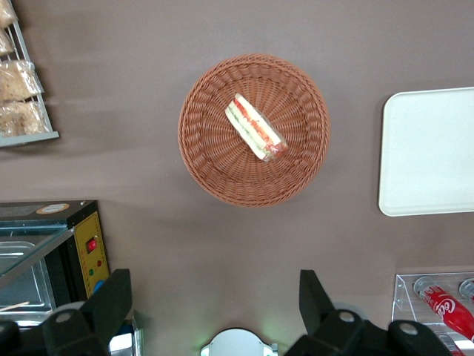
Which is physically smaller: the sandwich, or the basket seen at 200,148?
sandwich
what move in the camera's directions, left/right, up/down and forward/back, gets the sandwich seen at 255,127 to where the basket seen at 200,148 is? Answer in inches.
4.3 to the left, 1.0 down and 3.8 forward
